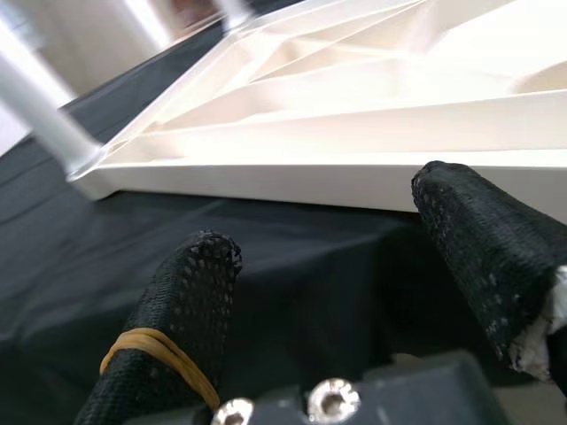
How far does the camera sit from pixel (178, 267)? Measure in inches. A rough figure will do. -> Pixel (178, 267) sits about 3 in away.
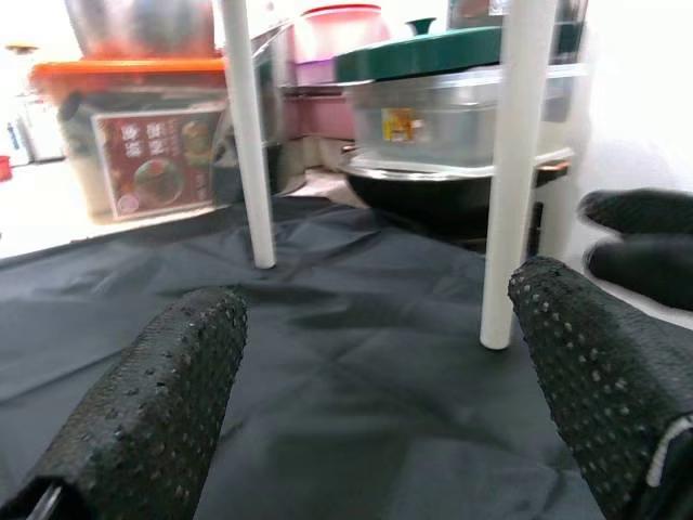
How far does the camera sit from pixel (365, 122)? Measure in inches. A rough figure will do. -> Pixel (365, 122) sits about 32 in away.
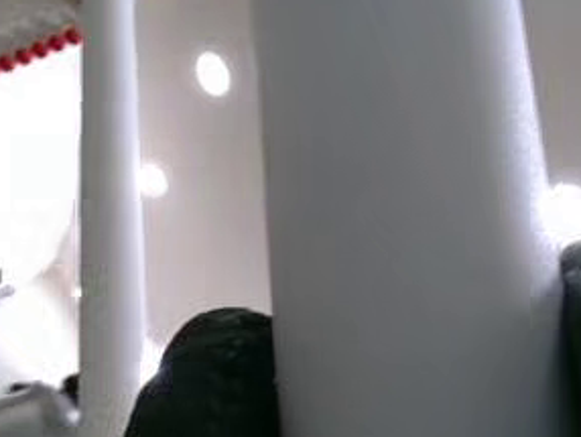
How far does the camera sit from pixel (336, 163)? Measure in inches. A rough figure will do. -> Pixel (336, 163) sits about 3 in away.
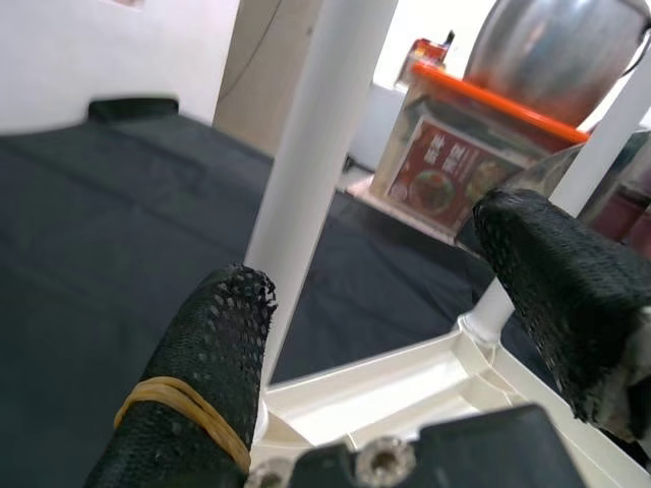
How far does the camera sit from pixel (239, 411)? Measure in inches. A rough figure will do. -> Pixel (239, 411) sits about 3 in away.
